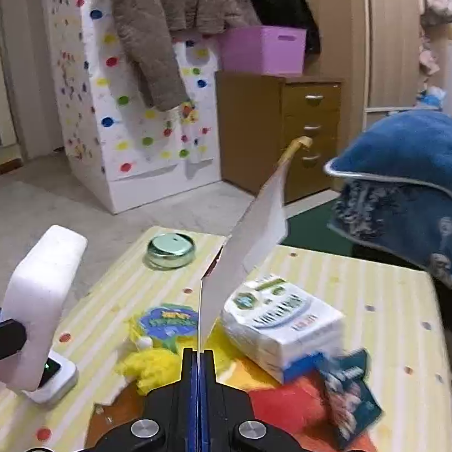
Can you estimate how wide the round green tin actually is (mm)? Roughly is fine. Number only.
71

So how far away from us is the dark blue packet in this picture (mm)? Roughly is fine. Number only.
246

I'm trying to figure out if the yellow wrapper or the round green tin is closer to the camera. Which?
yellow wrapper

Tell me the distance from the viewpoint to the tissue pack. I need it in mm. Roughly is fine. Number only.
255

